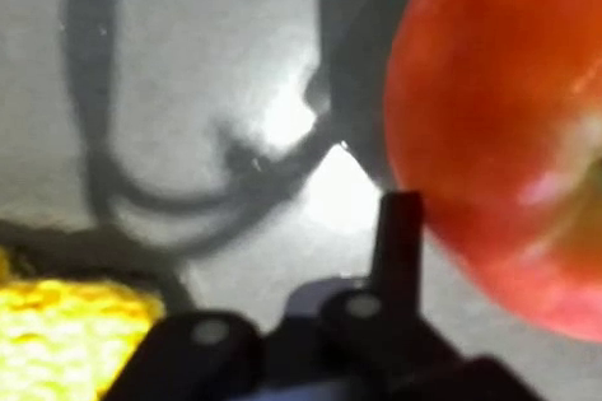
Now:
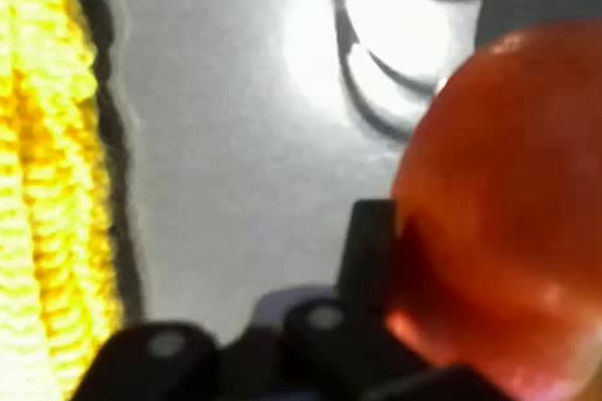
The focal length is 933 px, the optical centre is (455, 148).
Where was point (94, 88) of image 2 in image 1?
hidden
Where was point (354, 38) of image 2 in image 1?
hidden
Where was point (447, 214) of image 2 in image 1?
moved
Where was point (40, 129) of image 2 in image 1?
out of view
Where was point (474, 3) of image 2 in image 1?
hidden
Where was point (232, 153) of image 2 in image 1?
out of view
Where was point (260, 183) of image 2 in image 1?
out of view
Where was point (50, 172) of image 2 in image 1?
out of view
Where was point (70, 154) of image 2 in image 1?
out of view
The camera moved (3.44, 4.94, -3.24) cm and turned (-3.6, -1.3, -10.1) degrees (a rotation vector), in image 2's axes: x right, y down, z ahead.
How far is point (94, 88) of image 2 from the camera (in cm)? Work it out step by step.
In image 1: hidden, so can't triangulate
Estimated depth ≈ 26.3 cm
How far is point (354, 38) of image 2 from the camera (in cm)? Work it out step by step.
In image 1: hidden, so can't triangulate
Estimated depth ≈ 26.4 cm
